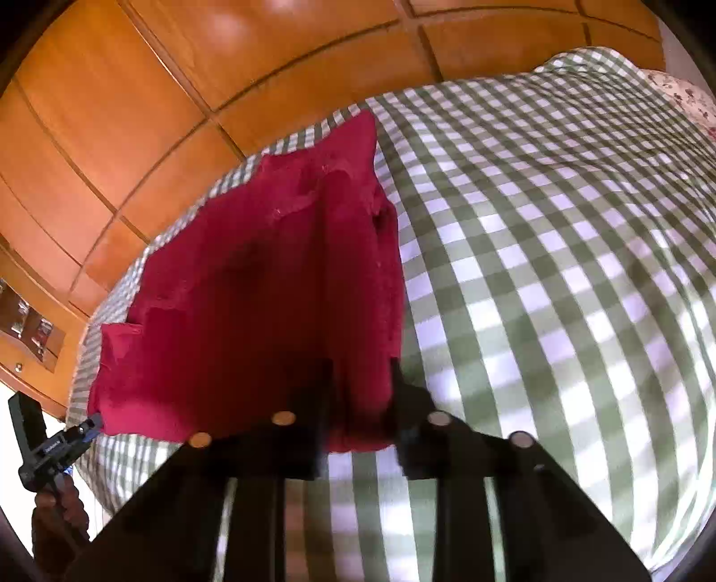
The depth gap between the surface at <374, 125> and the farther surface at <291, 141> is 14.7 cm.
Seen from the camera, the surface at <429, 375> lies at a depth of 12.4 cm.
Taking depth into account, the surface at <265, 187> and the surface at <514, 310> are 24.9 cm apart.
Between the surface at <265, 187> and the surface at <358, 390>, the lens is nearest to the surface at <358, 390>.
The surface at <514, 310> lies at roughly 12.1 cm from the camera.
